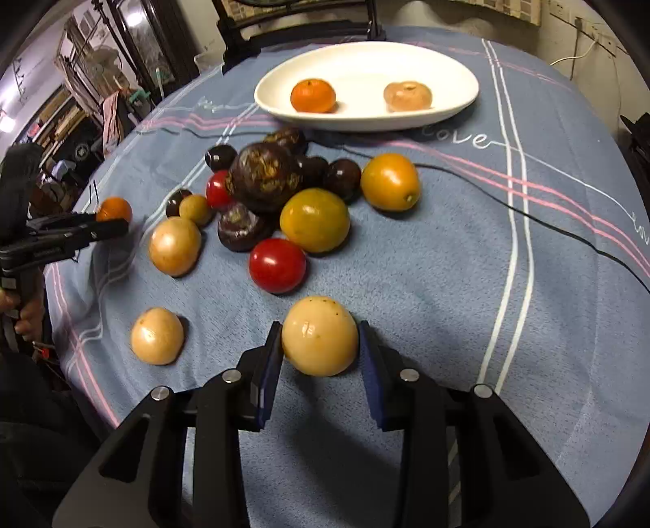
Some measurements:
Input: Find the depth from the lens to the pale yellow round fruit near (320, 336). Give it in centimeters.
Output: Approximately 10.0cm.
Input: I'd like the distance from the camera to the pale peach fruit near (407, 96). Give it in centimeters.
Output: 17.3cm.
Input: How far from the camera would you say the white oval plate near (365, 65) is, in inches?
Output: It's roughly 10.5in from the lens.
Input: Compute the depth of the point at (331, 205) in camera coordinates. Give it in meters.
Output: Roughly 0.136m from the viewpoint.
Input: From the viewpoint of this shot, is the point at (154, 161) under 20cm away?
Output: no
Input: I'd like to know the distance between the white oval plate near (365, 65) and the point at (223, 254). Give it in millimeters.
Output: That's roughly 321mm.
